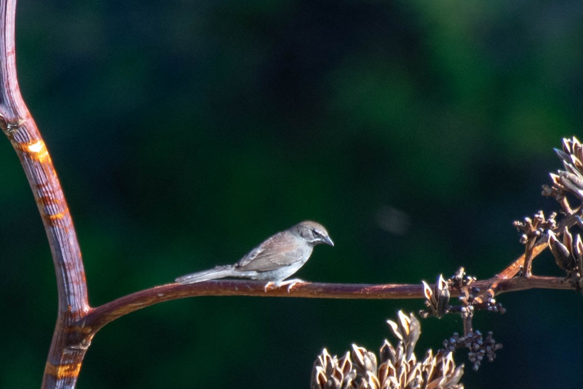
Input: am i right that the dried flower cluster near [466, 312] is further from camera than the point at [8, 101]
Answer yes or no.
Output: no
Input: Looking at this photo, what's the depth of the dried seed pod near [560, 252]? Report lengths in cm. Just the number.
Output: 82.5
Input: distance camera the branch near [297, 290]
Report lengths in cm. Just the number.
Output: 94.1
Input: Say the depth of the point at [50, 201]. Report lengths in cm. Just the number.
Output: 98.7
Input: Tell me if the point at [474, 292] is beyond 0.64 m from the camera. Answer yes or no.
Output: yes
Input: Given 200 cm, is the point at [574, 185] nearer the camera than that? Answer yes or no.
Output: yes
